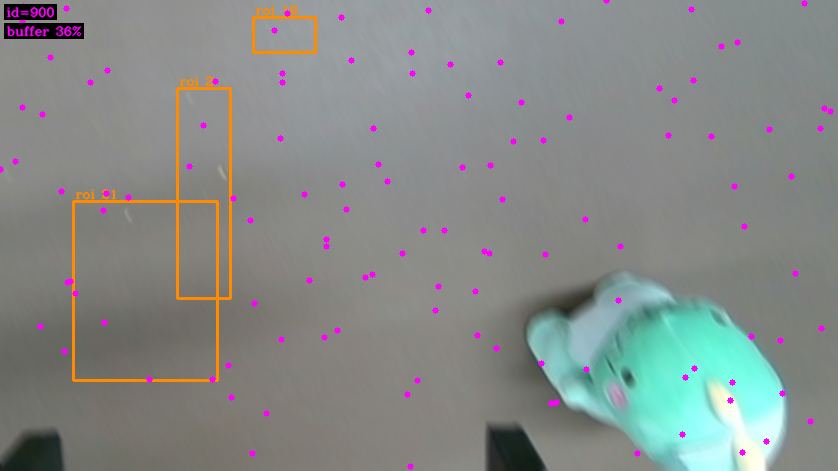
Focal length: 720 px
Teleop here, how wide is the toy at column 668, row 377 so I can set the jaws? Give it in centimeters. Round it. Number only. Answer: 10
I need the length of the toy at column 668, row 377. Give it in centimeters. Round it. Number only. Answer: 15
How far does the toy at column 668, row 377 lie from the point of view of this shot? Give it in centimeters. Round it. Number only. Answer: 42
